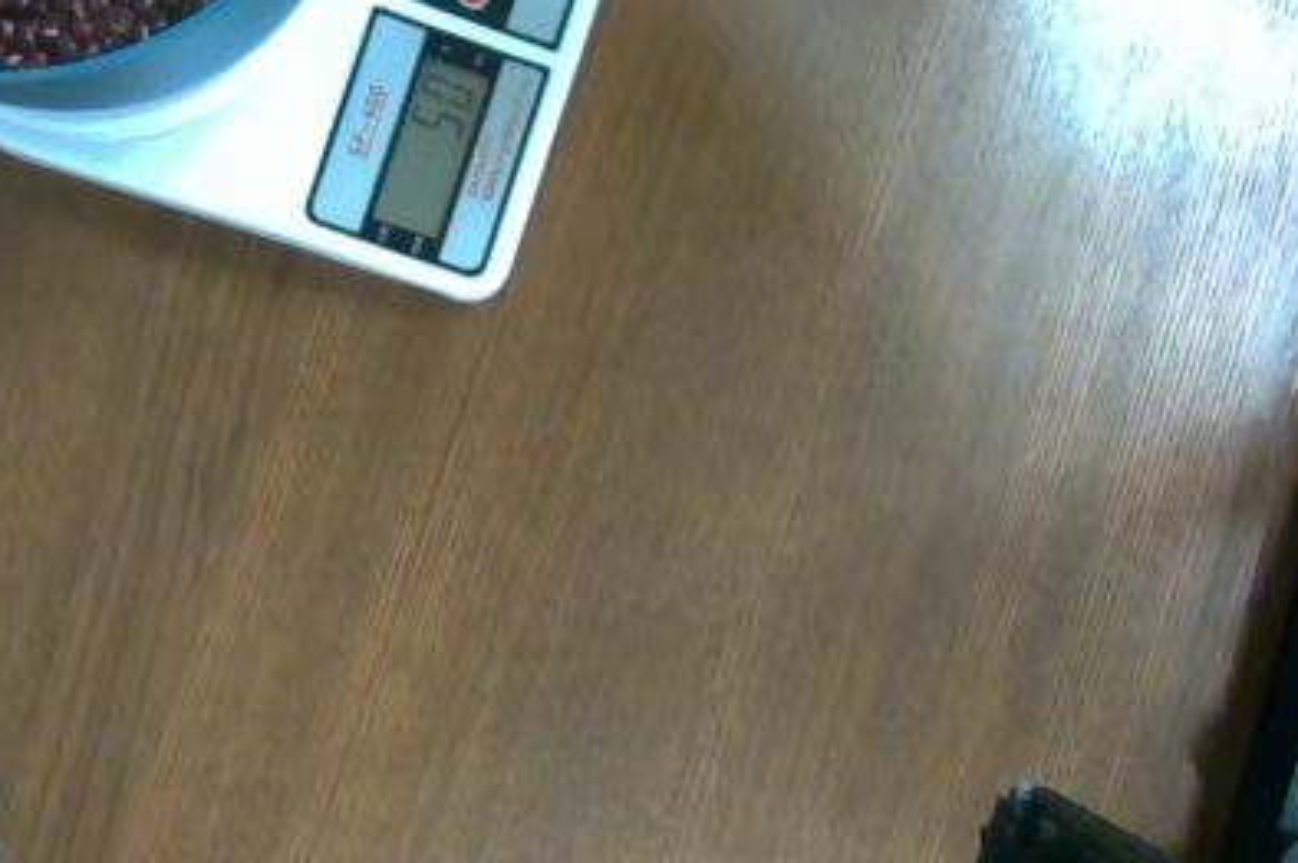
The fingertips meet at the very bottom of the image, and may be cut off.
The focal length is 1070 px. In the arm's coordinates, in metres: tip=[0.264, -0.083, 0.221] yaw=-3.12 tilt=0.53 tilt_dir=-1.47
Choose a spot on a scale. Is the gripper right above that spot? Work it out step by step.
Scale: pixel (360, 143)
Where the gripper would land: (533, 624)
Error right in the picture: about -0.052 m
Error up in the picture: about 0.142 m
Picture right, in the arm's axes = (cos(yaw), sin(yaw)) = (cos(-3.12), sin(-3.12)) = (-1.000, -0.022)
Picture up, in the arm's axes = (-sin(yaw), cos(yaw)) = (0.022, -1.000)
Move = error right * picture right + error up * picture up = -0.052 * (-1.000, -0.022) + 0.142 * (0.022, -1.000) = (0.055, -0.141) m
New position = tip + move = (0.264, -0.083) + (0.055, -0.141) = (0.319, -0.224) m
Length of the move = sqrt(0.055^2 + (-0.141)^2) = 0.151 m
Lined up (within 0.02 m)? 0.151 >= 0.02, so no
